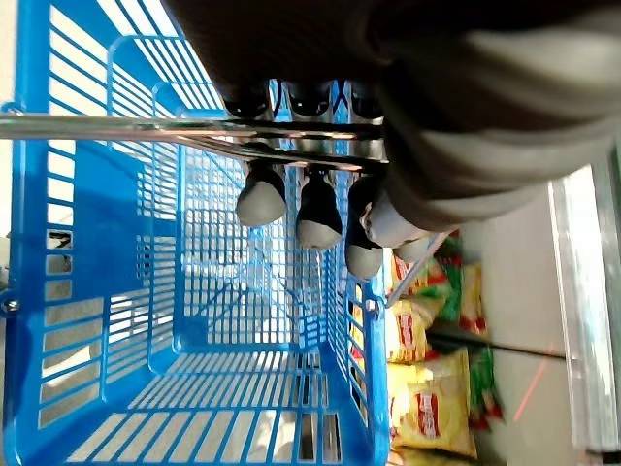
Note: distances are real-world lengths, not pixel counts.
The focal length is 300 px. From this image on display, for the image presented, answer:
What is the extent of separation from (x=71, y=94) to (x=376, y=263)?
29.4cm

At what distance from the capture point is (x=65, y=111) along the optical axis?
24.7cm

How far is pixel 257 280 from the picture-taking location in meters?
0.458

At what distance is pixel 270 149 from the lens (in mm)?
113

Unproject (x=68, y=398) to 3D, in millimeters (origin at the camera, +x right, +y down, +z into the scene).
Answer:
(-214, 127, 261)

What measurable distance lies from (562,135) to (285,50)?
0.057 meters

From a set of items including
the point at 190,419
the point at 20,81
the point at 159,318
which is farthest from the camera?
the point at 159,318

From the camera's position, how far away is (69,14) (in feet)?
0.797

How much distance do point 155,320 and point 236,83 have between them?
389 millimetres

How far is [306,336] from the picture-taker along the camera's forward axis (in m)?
0.460

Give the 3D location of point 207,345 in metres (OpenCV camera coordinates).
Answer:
(-0.164, 0.141, 0.453)

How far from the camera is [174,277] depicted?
17.28 inches

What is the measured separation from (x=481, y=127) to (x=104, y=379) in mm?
362

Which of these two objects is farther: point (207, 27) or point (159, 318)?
point (159, 318)

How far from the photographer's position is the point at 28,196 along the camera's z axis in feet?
0.726

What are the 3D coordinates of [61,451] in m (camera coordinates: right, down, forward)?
(-0.207, 0.163, 0.244)

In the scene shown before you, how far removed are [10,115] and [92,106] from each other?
0.227 meters

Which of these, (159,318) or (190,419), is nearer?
(190,419)

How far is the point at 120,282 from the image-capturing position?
32.1 centimetres

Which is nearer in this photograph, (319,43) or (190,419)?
(319,43)

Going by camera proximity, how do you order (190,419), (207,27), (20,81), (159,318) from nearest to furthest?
1. (207,27)
2. (20,81)
3. (190,419)
4. (159,318)

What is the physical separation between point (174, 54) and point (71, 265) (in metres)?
0.243

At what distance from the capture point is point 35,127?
0.094 metres
